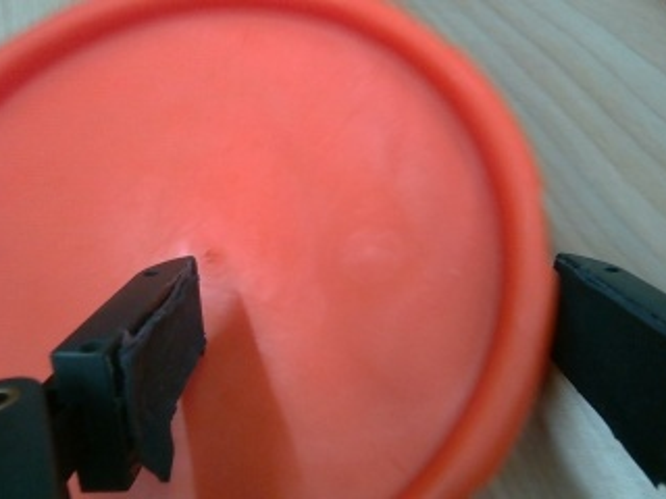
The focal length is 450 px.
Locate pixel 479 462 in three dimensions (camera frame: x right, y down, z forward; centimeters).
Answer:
(2.5, 3.6, 7.6)

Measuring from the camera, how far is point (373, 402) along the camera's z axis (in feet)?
0.282

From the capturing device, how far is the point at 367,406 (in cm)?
8.6

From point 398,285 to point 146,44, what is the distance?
0.352ft

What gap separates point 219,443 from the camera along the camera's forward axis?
8.5cm

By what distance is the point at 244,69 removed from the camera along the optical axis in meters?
0.127

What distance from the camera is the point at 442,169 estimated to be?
103mm

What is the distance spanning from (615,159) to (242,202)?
9.8cm

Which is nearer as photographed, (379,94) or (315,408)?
(315,408)

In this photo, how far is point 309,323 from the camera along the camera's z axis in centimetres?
9.3

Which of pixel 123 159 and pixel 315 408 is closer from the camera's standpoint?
pixel 315 408

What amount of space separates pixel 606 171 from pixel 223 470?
116 millimetres

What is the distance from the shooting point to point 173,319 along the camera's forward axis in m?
0.077

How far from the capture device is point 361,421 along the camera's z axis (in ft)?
0.278

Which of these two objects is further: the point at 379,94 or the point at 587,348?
the point at 379,94

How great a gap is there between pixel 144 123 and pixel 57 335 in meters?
0.059

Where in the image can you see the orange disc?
(207, 240)

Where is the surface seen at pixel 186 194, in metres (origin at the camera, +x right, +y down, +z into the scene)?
(-0.035, -0.013, 0.108)
